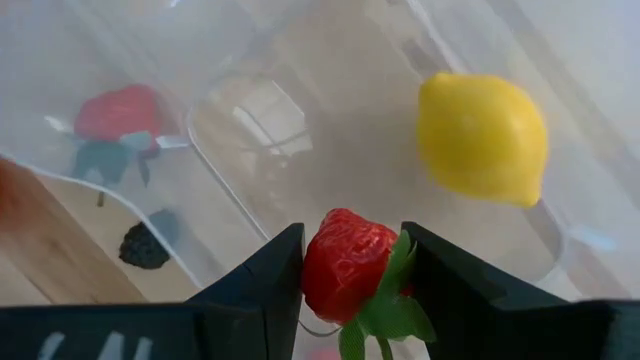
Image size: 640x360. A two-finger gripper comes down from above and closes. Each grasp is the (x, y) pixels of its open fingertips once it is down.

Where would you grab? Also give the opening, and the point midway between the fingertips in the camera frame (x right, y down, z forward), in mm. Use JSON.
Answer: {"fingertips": [[88, 197], [151, 89]], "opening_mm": 63, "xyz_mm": [-98, -17, 154]}

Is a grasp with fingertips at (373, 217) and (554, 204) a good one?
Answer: No

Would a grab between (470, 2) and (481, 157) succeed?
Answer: No

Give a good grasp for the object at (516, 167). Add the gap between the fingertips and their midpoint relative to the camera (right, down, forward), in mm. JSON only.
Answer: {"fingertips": [[455, 216], [470, 55]], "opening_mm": 70, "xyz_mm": [60, -19, 141]}

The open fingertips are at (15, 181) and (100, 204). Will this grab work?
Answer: No

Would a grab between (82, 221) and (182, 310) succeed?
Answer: No

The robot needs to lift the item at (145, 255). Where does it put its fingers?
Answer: [[131, 201], [181, 277]]

